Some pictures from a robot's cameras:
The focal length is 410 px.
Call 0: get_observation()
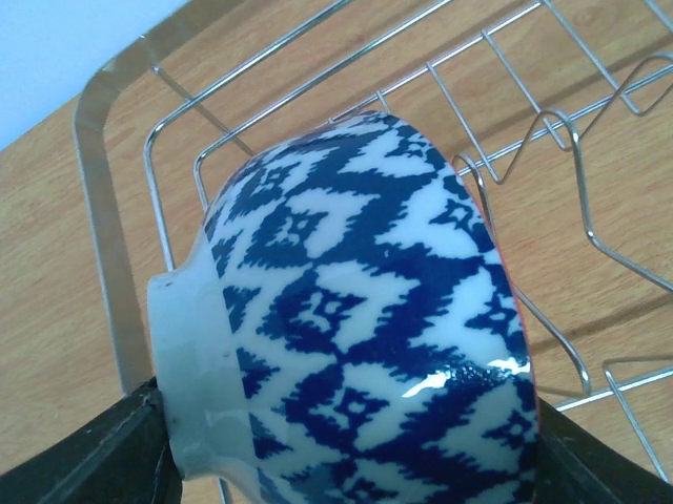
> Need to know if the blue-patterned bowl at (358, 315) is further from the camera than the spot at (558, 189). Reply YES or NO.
NO.
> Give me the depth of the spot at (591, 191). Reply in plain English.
Measured from the camera, the spot at (591, 191) is 196 mm away.
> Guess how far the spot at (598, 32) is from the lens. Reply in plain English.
Looking through the camera, the spot at (598, 32) is about 207 mm away.
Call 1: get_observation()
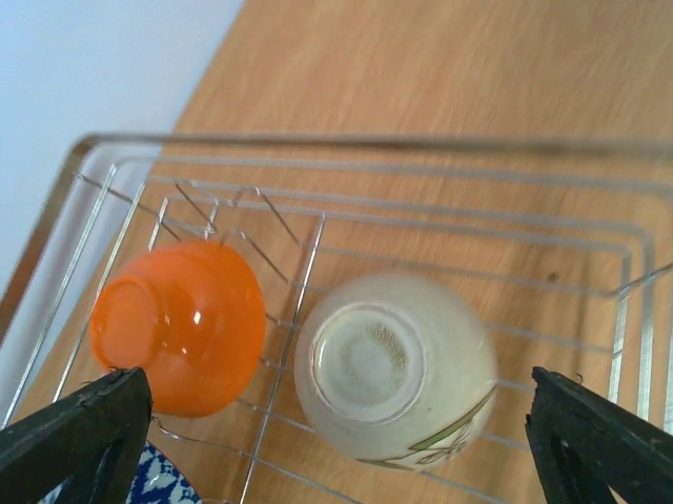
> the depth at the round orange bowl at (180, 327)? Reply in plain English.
In this image, the depth of the round orange bowl at (180, 327) is roughly 220 mm.
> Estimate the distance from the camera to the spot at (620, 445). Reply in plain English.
The spot at (620, 445) has a depth from the camera of 65 mm.
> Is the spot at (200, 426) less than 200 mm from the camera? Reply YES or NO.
NO.
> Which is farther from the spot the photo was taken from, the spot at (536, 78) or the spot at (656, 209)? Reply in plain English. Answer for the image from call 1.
For the spot at (536, 78) versus the spot at (656, 209), the deeper object is the spot at (536, 78).
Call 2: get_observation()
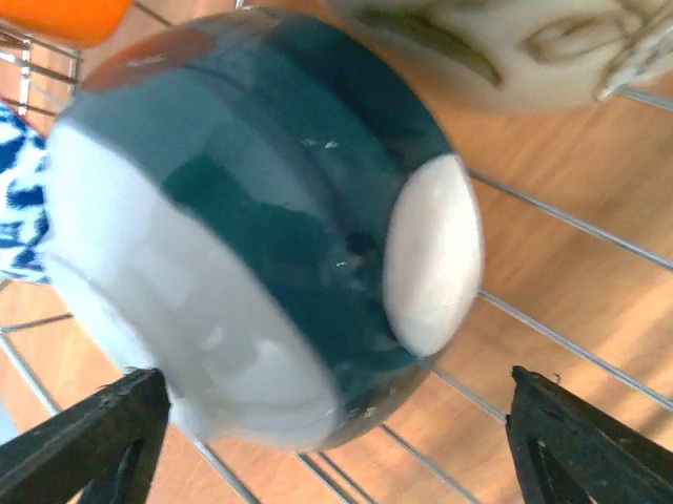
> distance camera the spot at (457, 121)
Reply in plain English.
In this image, the depth of the spot at (457, 121) is roughly 135 mm.
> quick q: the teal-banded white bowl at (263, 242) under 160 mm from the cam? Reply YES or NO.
YES.
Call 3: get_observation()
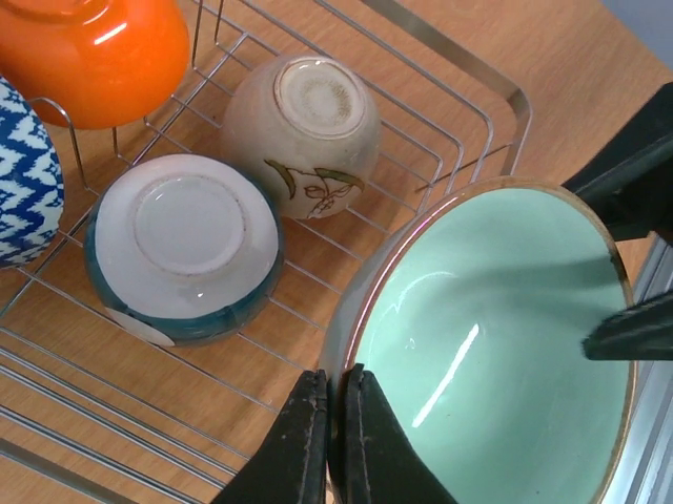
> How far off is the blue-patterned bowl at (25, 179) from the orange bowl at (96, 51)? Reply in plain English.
The orange bowl at (96, 51) and the blue-patterned bowl at (25, 179) sit about 74 mm from each other.
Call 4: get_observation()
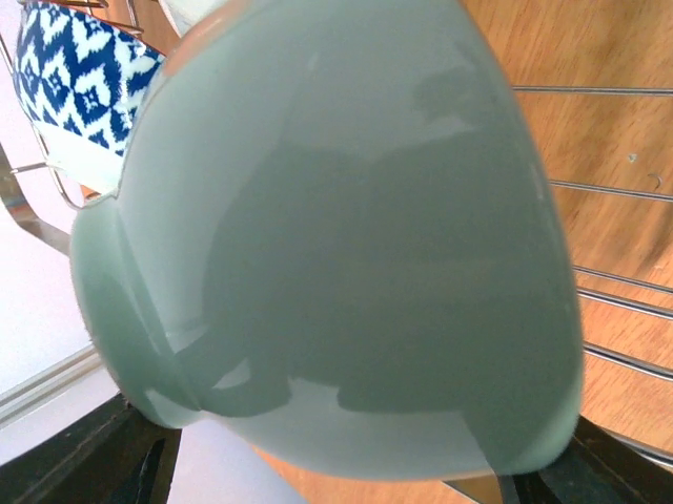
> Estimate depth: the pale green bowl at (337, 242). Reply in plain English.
The depth of the pale green bowl at (337, 242) is 58 mm.
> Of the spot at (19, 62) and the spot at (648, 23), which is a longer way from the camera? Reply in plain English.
Between the spot at (19, 62) and the spot at (648, 23), the more distant from the lens is the spot at (19, 62).
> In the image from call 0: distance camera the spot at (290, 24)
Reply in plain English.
Along the camera's viewing axis, the spot at (290, 24) is 278 mm out.
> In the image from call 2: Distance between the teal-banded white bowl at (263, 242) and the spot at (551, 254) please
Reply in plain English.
The segment joining the teal-banded white bowl at (263, 242) and the spot at (551, 254) has a length of 95 mm.
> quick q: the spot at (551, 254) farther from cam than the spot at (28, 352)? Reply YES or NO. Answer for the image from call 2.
NO.
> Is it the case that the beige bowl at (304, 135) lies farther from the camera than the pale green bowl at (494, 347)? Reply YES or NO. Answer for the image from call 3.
YES.
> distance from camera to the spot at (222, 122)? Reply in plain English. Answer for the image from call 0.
In camera coordinates, the spot at (222, 122) has a depth of 283 mm.
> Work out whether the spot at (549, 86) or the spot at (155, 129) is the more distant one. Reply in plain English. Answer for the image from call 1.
Of the two, the spot at (549, 86) and the spot at (155, 129), the farther is the spot at (155, 129).
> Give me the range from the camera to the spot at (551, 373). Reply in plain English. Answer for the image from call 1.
The distance from the camera to the spot at (551, 373) is 90 mm.
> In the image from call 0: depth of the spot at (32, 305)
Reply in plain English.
The spot at (32, 305) lies at roughly 317 mm from the camera.
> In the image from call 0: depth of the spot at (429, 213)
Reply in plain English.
The picture puts the spot at (429, 213) at a depth of 66 mm.
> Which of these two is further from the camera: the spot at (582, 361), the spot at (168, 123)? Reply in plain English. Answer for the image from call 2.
In terms of distance to the camera, between the spot at (582, 361) and the spot at (168, 123) the larger belongs to the spot at (582, 361).
